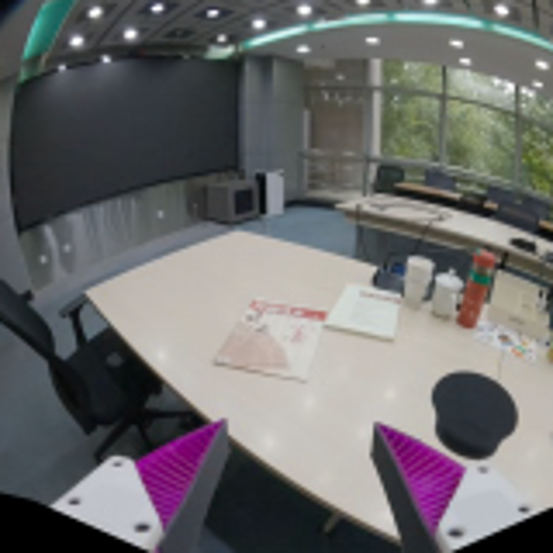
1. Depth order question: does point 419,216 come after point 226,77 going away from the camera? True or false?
false
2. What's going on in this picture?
A gripper with purple ridged fingers faces a pale table holding booklets, a red bottle, white cups and a dark round object, in a meeting room with a big dark screen and tall windows.
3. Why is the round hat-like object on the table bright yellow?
It isn't yellow; the round hat-like object on the table is black.
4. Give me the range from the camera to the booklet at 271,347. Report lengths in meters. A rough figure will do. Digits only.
0.7
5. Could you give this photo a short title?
Gripper at a Meeting Room Table
